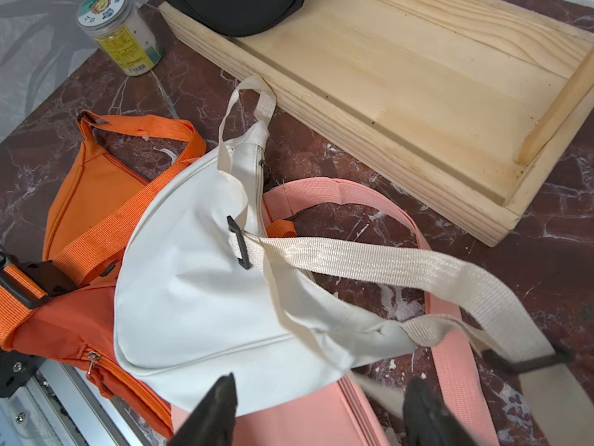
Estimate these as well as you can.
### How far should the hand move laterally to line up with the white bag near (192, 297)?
left: 9.6 centimetres

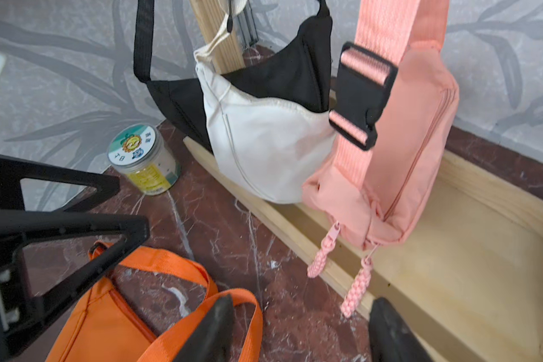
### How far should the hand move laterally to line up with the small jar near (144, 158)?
left: 23.8 centimetres

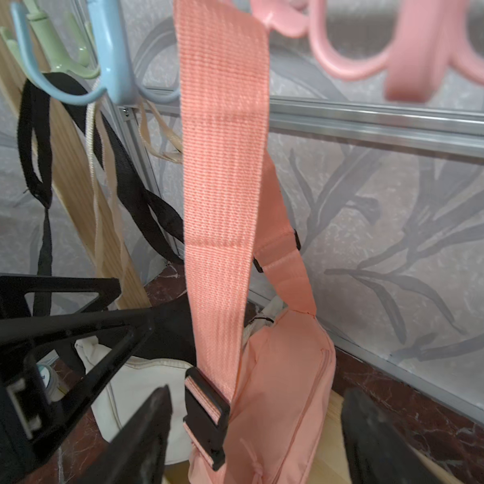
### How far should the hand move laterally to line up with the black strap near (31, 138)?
left: 21.1 centimetres

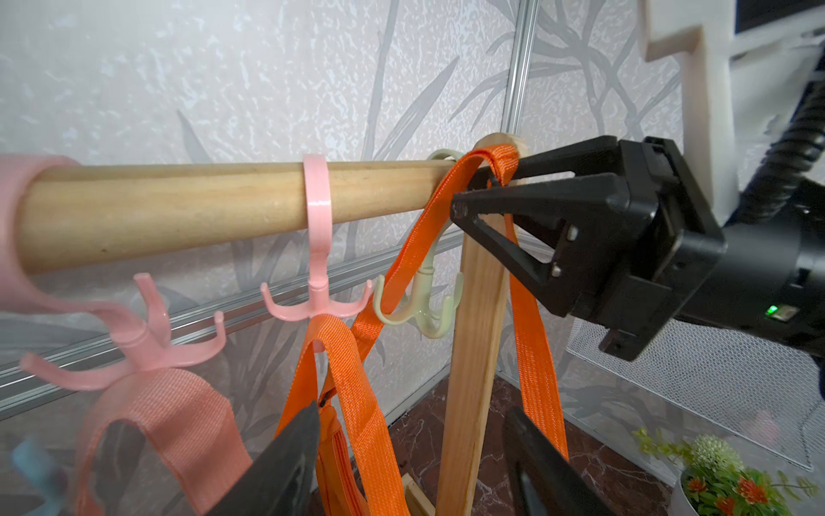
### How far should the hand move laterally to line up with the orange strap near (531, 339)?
right: 7.5 centimetres

